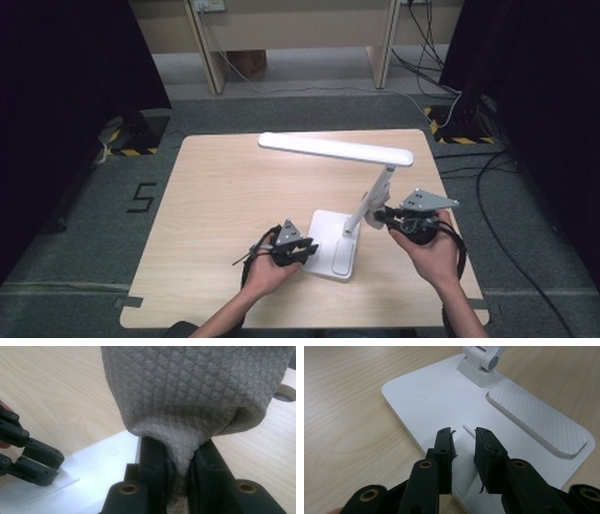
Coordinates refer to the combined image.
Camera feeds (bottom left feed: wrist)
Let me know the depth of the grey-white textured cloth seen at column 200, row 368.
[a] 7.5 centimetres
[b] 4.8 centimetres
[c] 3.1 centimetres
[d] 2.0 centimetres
a
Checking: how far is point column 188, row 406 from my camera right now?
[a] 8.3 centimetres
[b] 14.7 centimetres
a
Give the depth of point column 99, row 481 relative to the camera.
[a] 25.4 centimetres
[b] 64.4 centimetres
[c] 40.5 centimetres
a
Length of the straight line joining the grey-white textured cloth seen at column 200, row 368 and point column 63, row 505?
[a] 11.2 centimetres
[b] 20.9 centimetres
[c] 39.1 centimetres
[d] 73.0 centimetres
b
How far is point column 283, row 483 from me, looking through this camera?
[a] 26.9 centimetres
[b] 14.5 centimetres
a
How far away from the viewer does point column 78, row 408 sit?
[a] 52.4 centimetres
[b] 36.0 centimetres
b
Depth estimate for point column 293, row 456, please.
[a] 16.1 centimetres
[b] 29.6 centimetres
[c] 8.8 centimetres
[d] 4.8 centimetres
b
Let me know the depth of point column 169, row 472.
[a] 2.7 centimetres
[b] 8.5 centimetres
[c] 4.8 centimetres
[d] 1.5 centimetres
b
